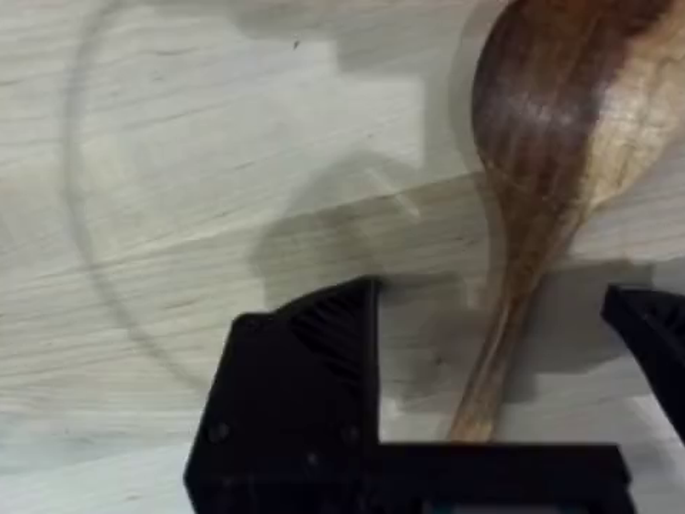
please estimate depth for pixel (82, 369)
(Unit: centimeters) Maybe 23.7 cm.
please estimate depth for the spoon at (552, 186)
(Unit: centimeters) Maybe 17.9 cm.
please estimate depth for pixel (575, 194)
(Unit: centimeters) Maybe 17.9 cm.
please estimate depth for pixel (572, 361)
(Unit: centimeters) Maybe 21.2 cm.
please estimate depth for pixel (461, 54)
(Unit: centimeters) Maybe 17.8 cm.
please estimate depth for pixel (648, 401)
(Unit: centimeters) Maybe 21.5 cm.
